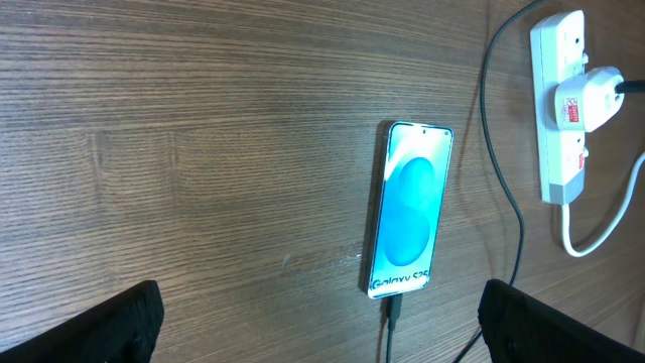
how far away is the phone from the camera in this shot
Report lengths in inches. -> Depth: 10.3 inches.
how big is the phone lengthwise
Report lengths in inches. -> It measures roughly 5.7 inches.
